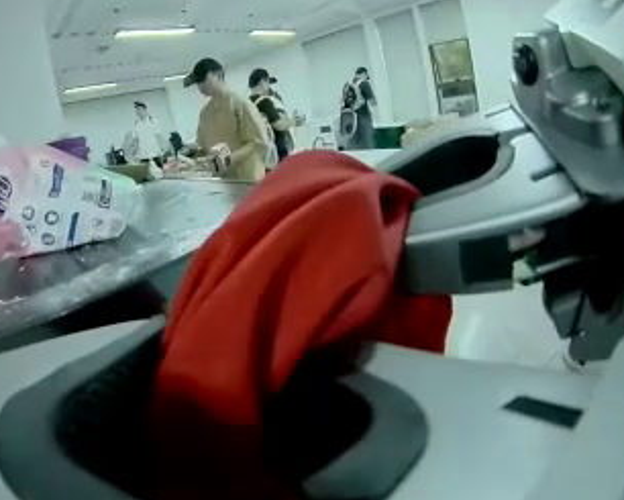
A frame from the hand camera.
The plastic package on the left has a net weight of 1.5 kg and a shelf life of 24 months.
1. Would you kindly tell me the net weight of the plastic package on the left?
The plastic package has a net weight of 1.5 kg.
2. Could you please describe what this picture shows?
A gripper holds a piece of red fabric in a bright room, with a plastic package on a surface to the left and several people in the background.
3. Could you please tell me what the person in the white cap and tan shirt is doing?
The cap is actually dark.
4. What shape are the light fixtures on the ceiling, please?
They are long, narrow strips.
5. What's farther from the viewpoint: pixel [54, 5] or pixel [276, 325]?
pixel [54, 5]
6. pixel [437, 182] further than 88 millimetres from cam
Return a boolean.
true
